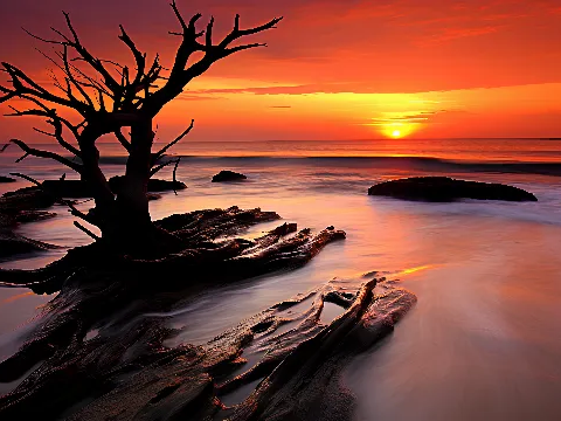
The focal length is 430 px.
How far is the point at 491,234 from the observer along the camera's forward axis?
7760mm

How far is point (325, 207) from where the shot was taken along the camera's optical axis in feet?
40.6

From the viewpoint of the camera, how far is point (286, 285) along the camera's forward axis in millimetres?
4684

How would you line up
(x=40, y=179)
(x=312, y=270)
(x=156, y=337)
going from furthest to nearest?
(x=40, y=179), (x=312, y=270), (x=156, y=337)

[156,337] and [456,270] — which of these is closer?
[156,337]

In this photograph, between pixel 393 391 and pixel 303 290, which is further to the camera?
pixel 303 290

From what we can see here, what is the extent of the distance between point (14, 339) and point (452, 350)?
3.39 m

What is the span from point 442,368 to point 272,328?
1.31 metres

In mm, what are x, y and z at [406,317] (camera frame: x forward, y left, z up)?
(3732, -1112, -945)

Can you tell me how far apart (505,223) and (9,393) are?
896 cm

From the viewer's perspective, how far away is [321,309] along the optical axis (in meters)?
3.81

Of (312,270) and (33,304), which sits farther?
(312,270)

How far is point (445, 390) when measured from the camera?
260 cm

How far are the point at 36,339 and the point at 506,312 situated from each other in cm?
386

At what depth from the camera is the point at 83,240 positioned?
807cm

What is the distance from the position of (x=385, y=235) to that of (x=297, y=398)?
18.8ft

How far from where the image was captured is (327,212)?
11350 mm

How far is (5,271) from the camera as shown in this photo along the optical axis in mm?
5009

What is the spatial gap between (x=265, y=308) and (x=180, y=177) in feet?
77.2

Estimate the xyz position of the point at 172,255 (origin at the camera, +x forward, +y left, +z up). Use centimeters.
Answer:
(453, 111, -47)

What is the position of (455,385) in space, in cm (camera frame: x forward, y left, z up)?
(264, -110, -110)

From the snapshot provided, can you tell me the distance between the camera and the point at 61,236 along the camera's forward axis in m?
8.46

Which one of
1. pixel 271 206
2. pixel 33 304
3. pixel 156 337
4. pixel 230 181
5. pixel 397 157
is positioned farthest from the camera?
pixel 397 157
